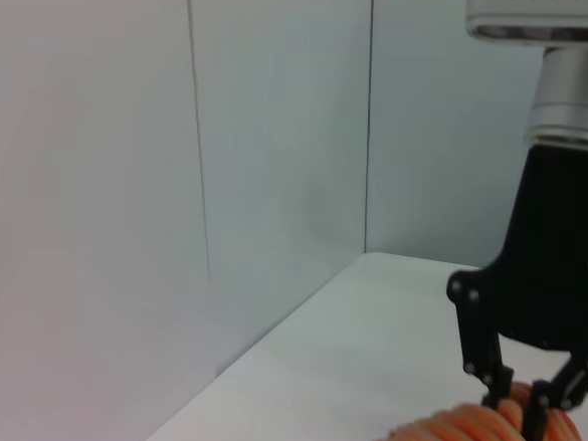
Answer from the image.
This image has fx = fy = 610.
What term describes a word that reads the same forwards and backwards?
Palindrome
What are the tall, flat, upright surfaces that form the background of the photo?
Wall panels
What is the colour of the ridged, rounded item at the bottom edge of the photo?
Orange
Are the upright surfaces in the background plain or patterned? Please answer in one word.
Plain
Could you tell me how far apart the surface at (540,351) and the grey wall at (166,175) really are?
About 447 millimetres.
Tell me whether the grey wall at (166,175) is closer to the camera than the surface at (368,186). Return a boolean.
True
